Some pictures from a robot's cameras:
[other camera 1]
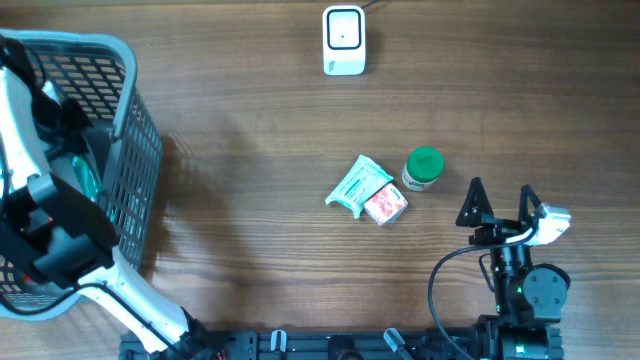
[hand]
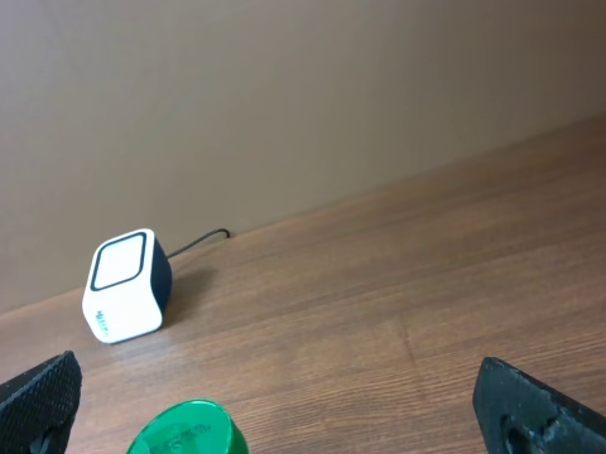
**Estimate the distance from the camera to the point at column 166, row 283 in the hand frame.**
51.7cm.

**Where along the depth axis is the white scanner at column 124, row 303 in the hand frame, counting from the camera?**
45.5cm.

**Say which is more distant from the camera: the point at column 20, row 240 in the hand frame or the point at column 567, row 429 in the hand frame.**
The point at column 20, row 240 in the hand frame.

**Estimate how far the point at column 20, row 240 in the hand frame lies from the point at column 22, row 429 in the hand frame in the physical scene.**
68.1cm.

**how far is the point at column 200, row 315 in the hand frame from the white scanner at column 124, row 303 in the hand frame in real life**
8.7cm.

